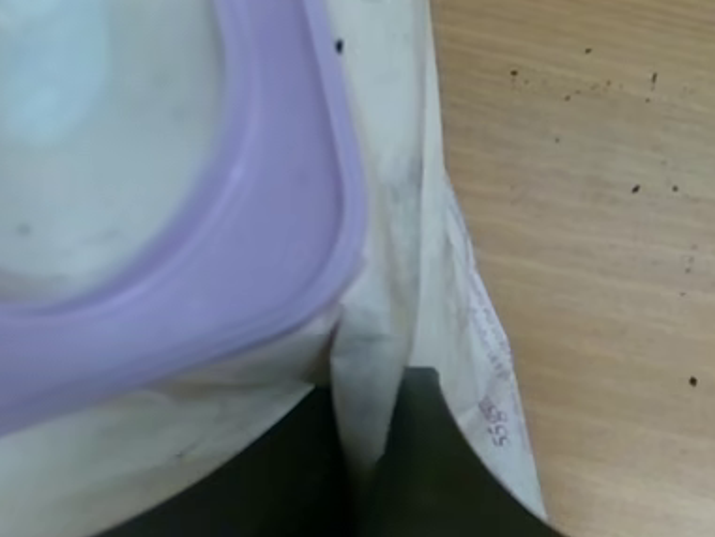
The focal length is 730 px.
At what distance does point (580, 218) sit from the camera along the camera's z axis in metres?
0.157

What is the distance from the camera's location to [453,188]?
16.3 centimetres

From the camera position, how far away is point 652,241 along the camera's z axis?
0.501 feet

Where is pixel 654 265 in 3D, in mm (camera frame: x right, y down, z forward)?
(64, -1, 151)

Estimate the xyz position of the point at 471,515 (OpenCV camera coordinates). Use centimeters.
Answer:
(1.2, 2.6, 7.6)

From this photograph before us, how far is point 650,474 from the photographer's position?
0.136 meters

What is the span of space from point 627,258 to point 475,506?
0.090 m

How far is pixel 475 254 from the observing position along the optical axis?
15.7 centimetres

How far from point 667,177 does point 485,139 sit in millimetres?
42

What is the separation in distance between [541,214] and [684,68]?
0.053 meters

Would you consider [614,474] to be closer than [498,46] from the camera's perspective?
Yes

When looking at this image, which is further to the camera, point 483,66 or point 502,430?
point 483,66

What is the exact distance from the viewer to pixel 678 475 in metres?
0.135

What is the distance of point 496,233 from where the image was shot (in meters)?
0.158

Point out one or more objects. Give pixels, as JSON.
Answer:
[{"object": "white wipe", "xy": [29, 49]}]

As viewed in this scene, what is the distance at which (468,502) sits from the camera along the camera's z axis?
8.0cm
